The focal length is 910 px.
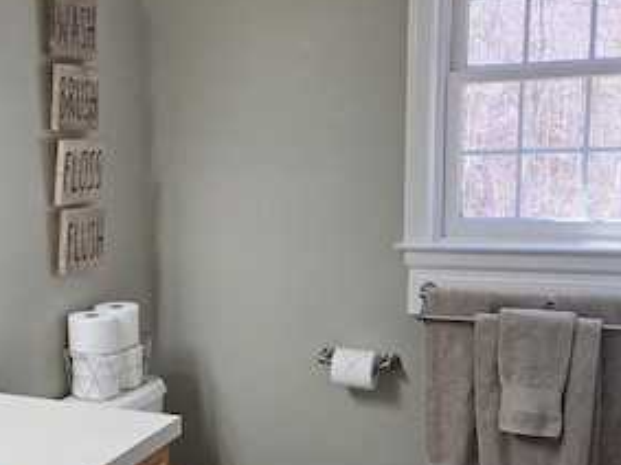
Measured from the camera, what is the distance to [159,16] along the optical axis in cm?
293

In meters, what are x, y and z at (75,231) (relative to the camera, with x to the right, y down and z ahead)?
(-0.67, 0.00, 2.52)

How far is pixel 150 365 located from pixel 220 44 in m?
1.09

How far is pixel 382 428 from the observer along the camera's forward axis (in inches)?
112

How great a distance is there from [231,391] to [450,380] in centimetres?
75

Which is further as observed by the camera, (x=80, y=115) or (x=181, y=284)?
(x=181, y=284)

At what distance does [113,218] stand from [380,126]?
2.82ft

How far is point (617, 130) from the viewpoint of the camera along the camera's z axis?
104 inches

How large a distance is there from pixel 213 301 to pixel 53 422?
3.70ft

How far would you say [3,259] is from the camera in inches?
89.4

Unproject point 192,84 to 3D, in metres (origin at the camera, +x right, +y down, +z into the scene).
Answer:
(-0.38, -0.47, 2.91)

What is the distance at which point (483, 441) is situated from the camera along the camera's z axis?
102 inches

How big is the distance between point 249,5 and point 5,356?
4.30 feet

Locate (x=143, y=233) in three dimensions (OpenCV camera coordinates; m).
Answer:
(-0.56, 0.00, 2.98)

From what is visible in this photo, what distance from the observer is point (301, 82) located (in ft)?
9.23

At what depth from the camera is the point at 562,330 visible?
2.49 meters

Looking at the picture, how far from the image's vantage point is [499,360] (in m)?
2.56

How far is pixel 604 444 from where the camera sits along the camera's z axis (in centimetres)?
256

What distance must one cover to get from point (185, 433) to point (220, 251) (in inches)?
25.9
